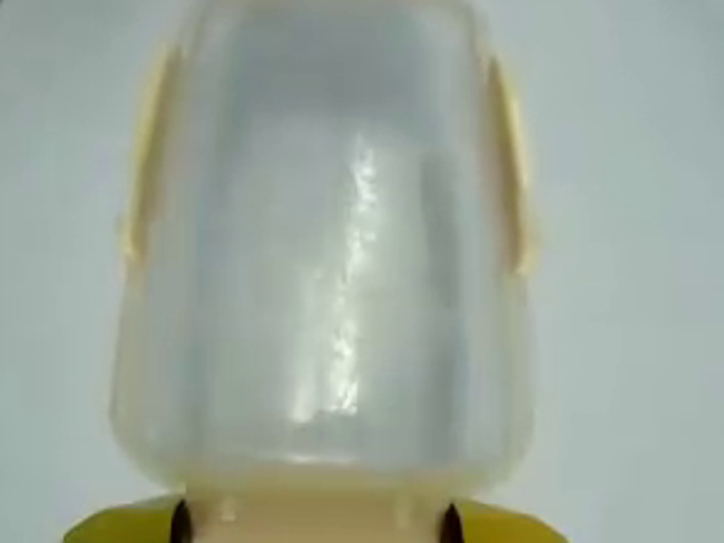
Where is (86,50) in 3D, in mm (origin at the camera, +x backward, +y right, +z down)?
(-252, -158, -131)

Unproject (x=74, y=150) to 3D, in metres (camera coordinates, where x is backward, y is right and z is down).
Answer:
(-0.229, -0.144, -0.063)

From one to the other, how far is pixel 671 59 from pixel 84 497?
1.454ft

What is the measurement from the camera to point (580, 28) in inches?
11.92

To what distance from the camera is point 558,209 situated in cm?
24.8

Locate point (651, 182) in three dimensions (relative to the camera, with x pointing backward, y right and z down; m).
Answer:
(-0.264, 0.169, -0.051)

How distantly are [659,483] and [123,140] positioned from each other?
1.029 feet

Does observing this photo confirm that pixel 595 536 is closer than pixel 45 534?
No

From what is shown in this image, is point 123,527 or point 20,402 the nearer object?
point 123,527

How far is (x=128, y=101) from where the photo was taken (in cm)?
24.2

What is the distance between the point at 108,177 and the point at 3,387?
11.2 cm

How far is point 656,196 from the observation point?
261 mm

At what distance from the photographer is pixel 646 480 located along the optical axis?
0.207 m

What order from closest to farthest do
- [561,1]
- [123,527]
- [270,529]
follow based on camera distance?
1. [123,527]
2. [270,529]
3. [561,1]

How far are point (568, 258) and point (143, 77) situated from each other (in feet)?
0.785

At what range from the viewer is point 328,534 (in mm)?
113

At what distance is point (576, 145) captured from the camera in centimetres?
26.4

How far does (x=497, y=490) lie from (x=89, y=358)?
18.2 cm

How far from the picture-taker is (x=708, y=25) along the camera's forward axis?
1.116 feet

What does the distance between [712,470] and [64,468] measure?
1.020 feet

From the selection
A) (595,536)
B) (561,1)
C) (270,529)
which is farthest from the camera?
(561,1)

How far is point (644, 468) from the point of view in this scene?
208 mm

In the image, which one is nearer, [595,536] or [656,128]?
[595,536]
